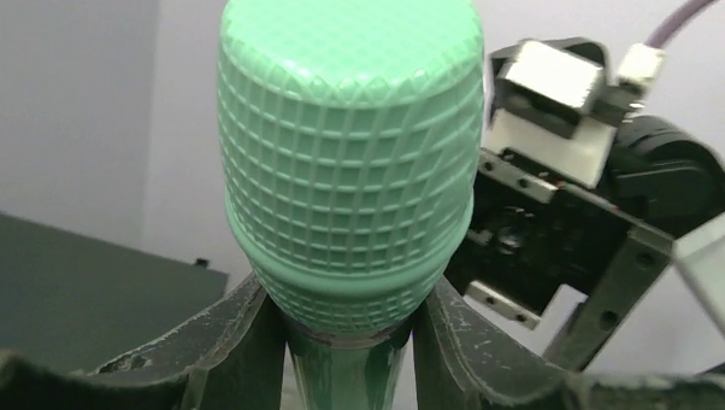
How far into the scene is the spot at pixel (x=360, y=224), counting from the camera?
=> 7.6 centimetres
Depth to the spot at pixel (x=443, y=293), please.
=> 11.1 centimetres
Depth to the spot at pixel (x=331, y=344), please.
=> 11.0 centimetres
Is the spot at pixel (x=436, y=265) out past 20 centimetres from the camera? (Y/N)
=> N
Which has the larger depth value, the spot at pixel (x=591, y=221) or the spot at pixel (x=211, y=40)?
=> the spot at pixel (x=211, y=40)
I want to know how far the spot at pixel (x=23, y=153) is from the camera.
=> 64.1 centimetres
